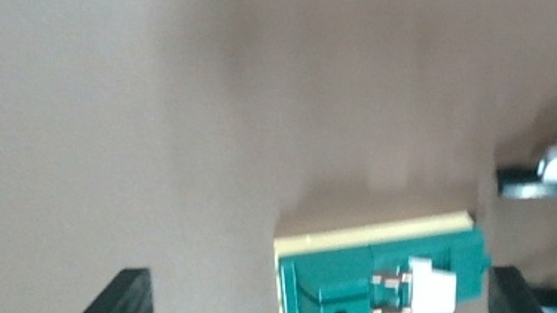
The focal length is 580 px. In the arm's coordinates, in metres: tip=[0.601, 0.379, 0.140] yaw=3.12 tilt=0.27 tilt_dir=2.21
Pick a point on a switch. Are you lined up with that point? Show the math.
Switch: pixel (382, 282)
Spot straight below the gripper: (287, 101)
Error right in the image ≈ 0.044 m
Error up in the image ≈ -0.100 m
Image right, in the arm's axes = (cos(yaw), sin(yaw)) = (cos(3.12), sin(3.12)) = (-1.000, 0.022)
Image up, in the arm's axes = (-sin(yaw), cos(yaw)) = (-0.022, -1.000)
Move = error right · image right + error up · image up = 0.044 · (-1.000, 0.022) + (-0.100) · (-0.022, -1.000) = (-0.042, 0.101) m
Target = tip + move = (0.601, 0.379) + (-0.042, 0.101) = (0.559, 0.480) m
Length of the move = √((-0.042)² + 0.101²) = 0.109 m
Lined up (within 0.02 m)? 0.109 ≥ 0.02, so no
